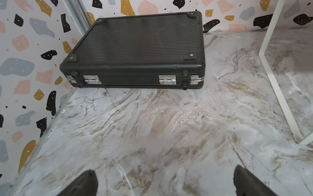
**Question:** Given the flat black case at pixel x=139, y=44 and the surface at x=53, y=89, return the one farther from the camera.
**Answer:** I think the surface at x=53, y=89.

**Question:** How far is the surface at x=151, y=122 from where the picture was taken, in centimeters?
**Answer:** The depth is 27.6 cm.

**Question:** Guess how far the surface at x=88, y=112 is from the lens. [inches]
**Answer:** Looks like 12.3 in.

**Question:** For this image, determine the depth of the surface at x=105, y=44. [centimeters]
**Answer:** Its depth is about 34.4 cm.

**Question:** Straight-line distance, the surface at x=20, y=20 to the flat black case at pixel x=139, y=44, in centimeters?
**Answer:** Best guess: 25.6 cm.

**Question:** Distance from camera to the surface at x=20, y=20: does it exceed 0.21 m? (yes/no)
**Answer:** Yes.

